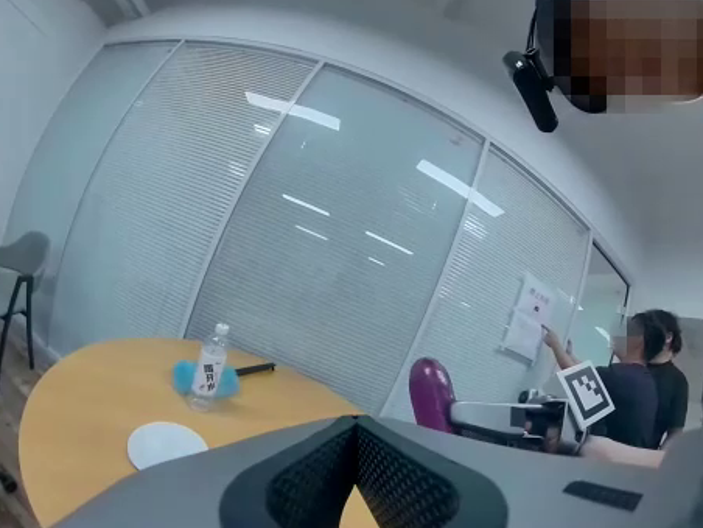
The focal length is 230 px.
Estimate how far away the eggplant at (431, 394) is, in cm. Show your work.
Real size ≈ 4.7 cm
Edges: (409, 394), (453, 394)
Apparent size = 453 − 409 = 44 px
Distance from the camera = focal length × real size / apparent size = 230 × 4.7 / 44 = 24.6 cm
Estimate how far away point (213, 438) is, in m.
0.44
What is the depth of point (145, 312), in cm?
101.8
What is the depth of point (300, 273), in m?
1.10
